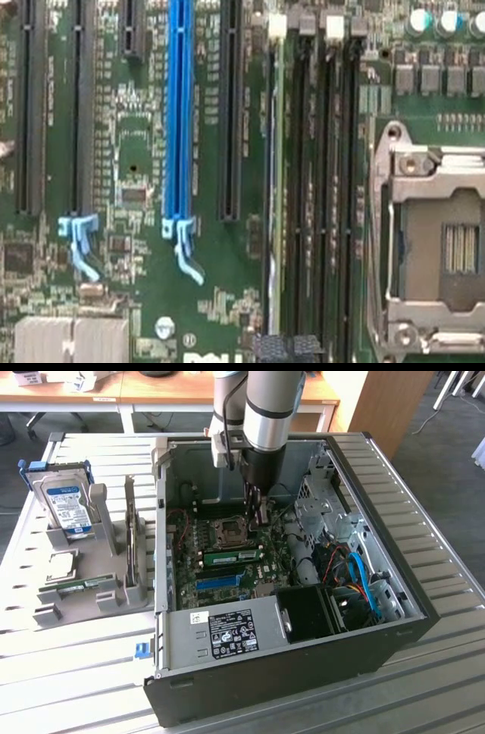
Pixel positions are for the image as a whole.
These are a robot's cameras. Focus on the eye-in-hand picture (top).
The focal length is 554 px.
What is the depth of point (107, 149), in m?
0.229
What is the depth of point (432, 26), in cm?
22.8
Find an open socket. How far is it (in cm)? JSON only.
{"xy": [462, 244], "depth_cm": 22.7}
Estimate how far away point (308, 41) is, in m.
0.213
